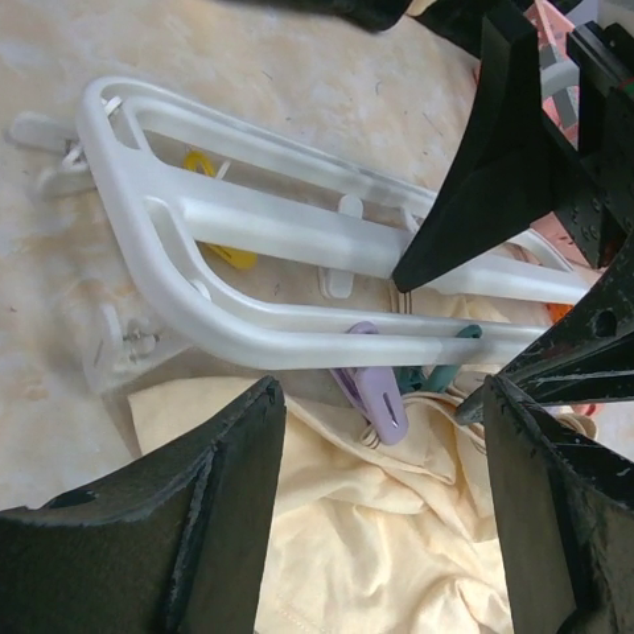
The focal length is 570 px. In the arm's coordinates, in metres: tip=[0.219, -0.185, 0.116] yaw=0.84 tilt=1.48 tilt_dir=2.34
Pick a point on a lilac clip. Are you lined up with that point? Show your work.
Lilac clip: pixel (367, 383)
Where the gripper would land if it went straight down: (218, 486)
Gap right in the picture ≈ 0.030 m
Gap up in the picture ≈ 0.031 m
Picture right, in the arm's axes = (cos(yaw), sin(yaw)) = (cos(0.84), sin(0.84)) = (0.667, 0.745)
Picture up, in the arm's axes = (-sin(yaw), cos(yaw)) = (-0.745, 0.667)
Move = gap right × picture right + gap up × picture up = 0.030 × (0.667, 0.745) + 0.031 × (-0.745, 0.667) = (-0.003, 0.043) m
New position = tip + move = (0.219, -0.185) + (-0.003, 0.043) = (0.216, -0.142) m
Length of the move = √((-0.003)² + 0.043²) = 0.043 m
Lined up (within 0.02 m)? 0.043 ≥ 0.02, so no
